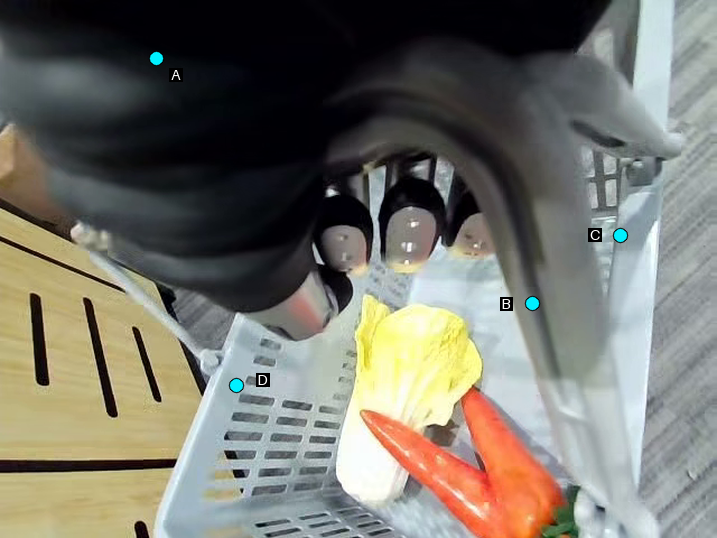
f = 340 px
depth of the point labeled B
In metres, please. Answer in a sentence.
Measured from the camera, the point labeled B is 0.064 m away.
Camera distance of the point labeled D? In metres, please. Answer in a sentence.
The camera is separated from the point labeled D by 0.251 m.
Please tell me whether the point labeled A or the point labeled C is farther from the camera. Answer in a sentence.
Between the point labeled A and the point labeled C, the greater distance from the camera belongs to the point labeled C.
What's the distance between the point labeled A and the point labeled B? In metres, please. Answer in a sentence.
Measured point to point, the point labeled A and the point labeled B are 0.070 m apart.
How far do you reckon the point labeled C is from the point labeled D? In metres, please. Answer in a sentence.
The point labeled C and the point labeled D sit about 0.248 m from each other.
